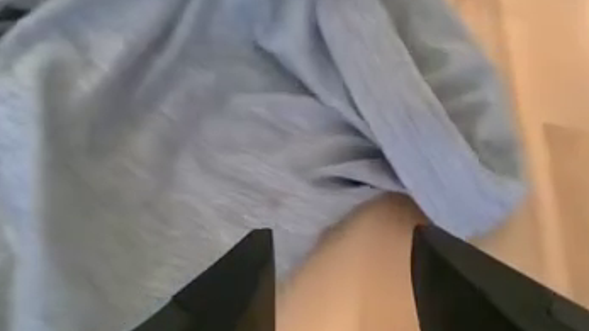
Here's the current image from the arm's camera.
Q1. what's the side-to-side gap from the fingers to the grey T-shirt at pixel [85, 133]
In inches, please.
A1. About 3.6 in left.

